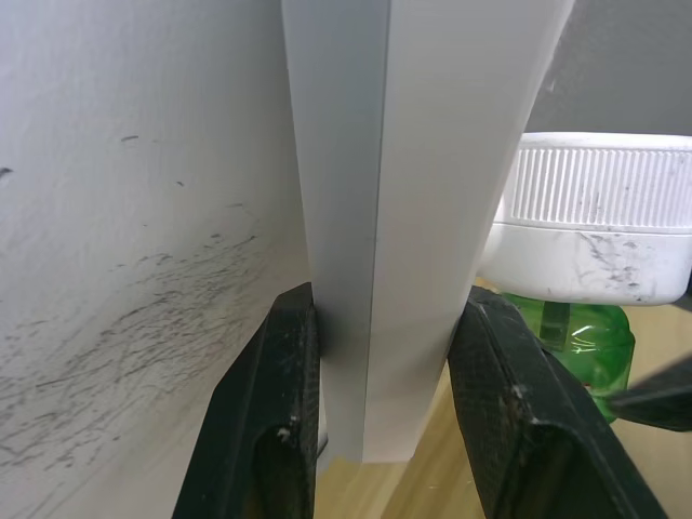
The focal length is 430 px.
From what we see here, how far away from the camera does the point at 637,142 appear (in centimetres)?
7.9

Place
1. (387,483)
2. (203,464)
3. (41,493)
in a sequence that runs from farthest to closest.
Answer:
1. (387,483)
2. (41,493)
3. (203,464)

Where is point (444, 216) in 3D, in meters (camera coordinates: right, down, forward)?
(0.014, -0.006, 0.060)

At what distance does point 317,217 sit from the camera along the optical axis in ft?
0.215

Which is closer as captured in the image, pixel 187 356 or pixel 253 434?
pixel 253 434

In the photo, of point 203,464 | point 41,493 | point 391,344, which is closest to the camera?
point 203,464

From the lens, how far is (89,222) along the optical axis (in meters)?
0.096

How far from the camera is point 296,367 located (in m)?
0.065

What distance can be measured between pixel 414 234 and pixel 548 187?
0.041 m

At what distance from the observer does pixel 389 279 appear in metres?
0.067

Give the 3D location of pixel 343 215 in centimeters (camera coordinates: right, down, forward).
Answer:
(0.0, -0.6, 6.2)

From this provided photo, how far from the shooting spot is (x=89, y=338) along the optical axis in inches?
4.31

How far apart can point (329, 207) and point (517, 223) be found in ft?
0.155

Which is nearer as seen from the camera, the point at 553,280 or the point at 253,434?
the point at 253,434

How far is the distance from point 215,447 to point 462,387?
4.4 centimetres

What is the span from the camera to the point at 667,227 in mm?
83

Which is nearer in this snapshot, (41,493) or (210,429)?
(210,429)

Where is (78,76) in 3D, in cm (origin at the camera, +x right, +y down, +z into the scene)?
(-5.3, -3.6, 8.4)

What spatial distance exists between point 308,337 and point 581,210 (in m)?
0.060

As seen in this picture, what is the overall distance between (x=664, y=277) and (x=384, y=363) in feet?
0.202

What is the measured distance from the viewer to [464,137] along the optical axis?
5.4 cm

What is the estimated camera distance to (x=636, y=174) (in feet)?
0.263

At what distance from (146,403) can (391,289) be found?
10.9 centimetres
